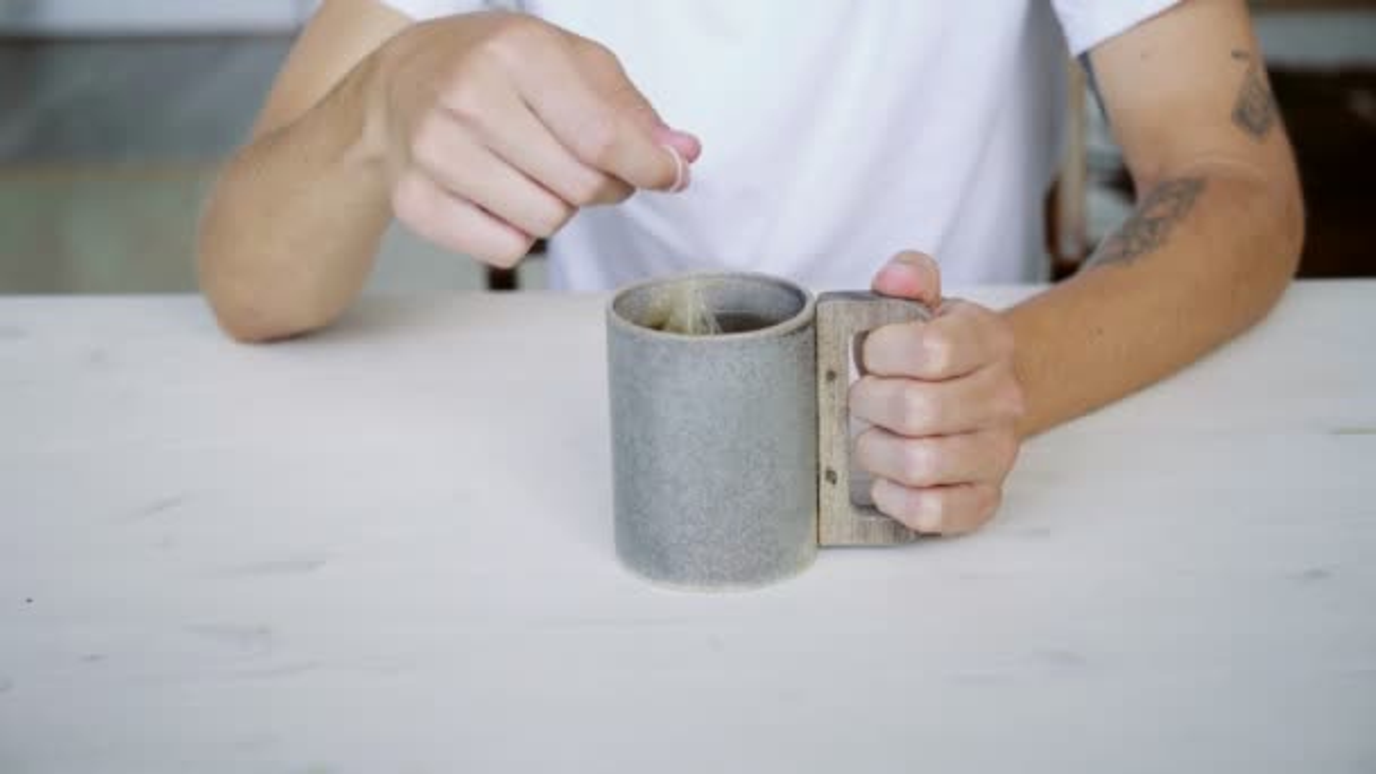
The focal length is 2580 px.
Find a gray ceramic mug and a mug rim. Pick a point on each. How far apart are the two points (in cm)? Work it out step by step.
Gray ceramic mug: at (738, 431), depth ~ 102.8 cm
Mug rim: at (716, 336), depth ~ 103.0 cm
Difference across the image ~ 3.9 cm
Depth difference = 103.0 - 102.8 = 0.2 cm
Total distance = sqrt(difference across the image**2 + depth difference**2) = sqrt(3.9**2 + 0.2**2) = 3.9 cm
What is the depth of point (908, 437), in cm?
108.8
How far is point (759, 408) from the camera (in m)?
1.028
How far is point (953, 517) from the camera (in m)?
1.087
